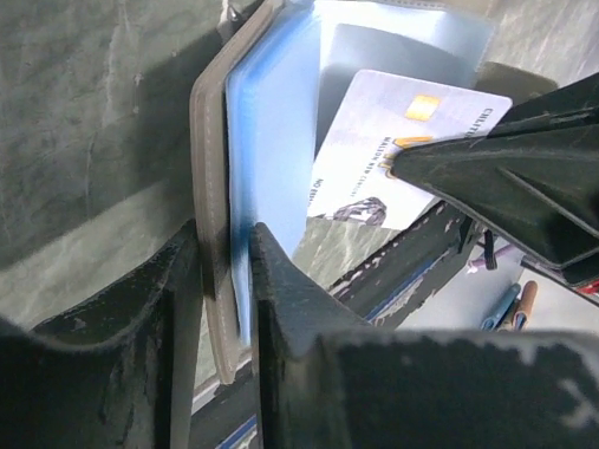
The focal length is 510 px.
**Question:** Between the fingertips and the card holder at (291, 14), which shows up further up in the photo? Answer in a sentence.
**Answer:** The card holder at (291, 14) is further up in the photo.

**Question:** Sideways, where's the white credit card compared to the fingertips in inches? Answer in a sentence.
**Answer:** With respect to the gripper tips, the lateral displacement of the white credit card is 2 in right.

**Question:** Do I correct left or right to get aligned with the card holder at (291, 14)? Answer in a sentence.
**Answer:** To line up with the card holder at (291, 14), the gripper must shift right.

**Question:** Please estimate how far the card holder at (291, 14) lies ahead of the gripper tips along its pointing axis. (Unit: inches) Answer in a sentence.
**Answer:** In the gripper's forward direction, the gap from the tips to the card holder at (291, 14) measures 2 in.

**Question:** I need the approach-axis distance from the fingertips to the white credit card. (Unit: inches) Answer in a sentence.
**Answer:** The axial distance from the jaws to the white credit card is 2 in.

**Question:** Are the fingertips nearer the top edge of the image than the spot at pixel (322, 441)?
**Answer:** Yes.

